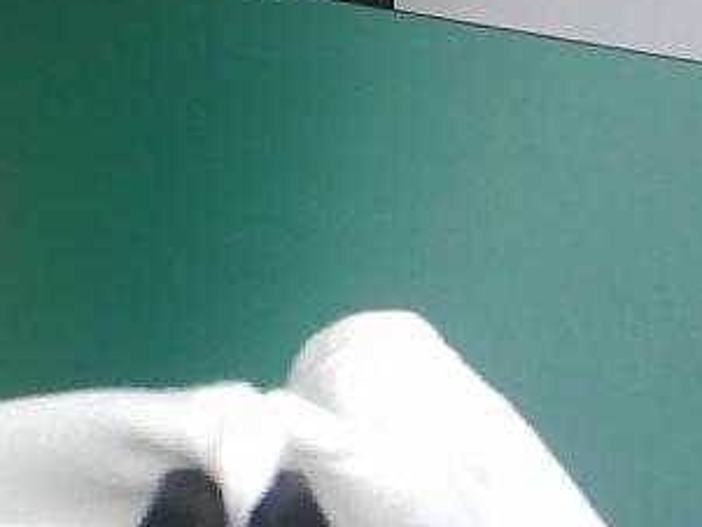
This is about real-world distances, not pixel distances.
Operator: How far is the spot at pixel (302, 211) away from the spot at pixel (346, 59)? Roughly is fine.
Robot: roughly 5 inches
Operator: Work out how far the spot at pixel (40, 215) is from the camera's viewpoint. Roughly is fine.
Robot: 25 inches or so.
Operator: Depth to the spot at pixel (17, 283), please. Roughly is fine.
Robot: Roughly 24 inches from the viewpoint.
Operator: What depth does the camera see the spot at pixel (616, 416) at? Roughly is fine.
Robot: Somewhere near 22 inches.
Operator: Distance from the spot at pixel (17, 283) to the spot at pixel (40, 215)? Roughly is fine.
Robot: 2 inches or so.
